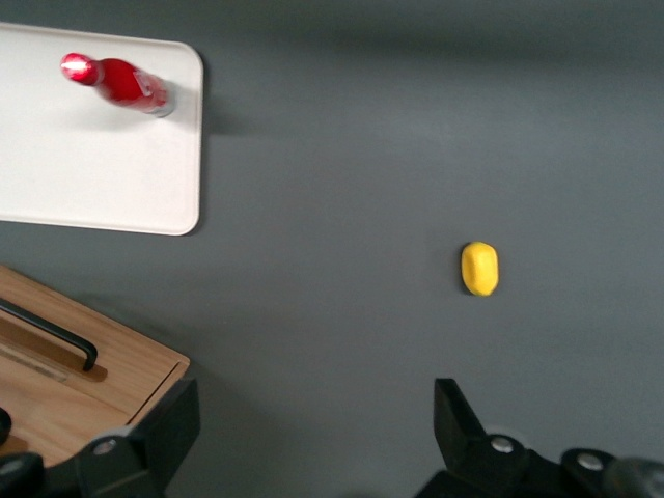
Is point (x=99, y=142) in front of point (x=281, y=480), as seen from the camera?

yes

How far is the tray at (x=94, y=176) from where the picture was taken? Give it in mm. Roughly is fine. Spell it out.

five hundred seventy-nine millimetres

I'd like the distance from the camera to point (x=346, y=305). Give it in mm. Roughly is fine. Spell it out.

six hundred thirty-three millimetres

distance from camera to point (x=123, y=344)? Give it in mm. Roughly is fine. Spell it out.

five hundred eighty-three millimetres

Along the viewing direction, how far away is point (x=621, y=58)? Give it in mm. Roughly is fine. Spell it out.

five hundred seventy millimetres

